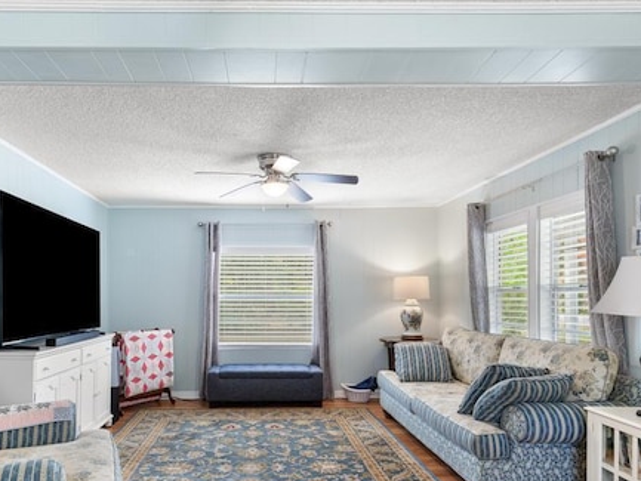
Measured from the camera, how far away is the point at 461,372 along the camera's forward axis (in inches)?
194

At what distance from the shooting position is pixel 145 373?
5.46 metres

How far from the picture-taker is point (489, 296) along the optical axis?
5.28 m

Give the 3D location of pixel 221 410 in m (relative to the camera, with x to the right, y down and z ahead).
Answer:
(-1.13, 1.93, 5.47)

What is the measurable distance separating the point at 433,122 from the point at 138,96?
6.32ft

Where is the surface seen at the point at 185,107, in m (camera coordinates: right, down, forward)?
(-0.84, -0.83, 3.07)

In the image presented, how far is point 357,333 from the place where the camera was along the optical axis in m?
6.49

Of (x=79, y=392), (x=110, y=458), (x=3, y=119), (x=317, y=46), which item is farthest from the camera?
(x=79, y=392)

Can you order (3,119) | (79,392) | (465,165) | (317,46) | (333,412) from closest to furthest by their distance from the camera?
(317,46) < (3,119) < (79,392) < (465,165) < (333,412)

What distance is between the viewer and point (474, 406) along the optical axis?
344 cm

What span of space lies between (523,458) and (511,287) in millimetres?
2087

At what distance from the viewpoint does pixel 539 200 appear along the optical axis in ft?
14.6

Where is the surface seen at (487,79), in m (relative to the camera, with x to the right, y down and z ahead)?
(0.75, -0.73, 2.40)

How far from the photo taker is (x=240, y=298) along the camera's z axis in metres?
6.38

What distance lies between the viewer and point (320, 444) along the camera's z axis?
4267 millimetres

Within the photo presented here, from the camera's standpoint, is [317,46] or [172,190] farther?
[172,190]

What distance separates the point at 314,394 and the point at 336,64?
14.3ft

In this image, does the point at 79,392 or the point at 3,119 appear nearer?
the point at 3,119

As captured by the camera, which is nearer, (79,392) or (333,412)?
(79,392)

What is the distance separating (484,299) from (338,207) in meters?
2.26

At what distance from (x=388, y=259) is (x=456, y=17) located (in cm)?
470

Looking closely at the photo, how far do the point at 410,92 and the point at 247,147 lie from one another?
1.40 meters

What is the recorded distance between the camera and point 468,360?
481 centimetres
